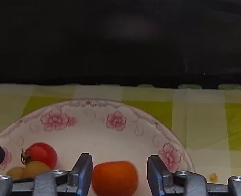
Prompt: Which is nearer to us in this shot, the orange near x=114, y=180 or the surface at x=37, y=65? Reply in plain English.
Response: Going with the orange near x=114, y=180.

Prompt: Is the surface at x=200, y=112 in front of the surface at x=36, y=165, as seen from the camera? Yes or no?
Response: no

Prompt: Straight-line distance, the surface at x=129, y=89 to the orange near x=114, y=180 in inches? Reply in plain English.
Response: They're about 5 inches apart.

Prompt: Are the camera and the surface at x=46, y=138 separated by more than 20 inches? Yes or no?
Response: no

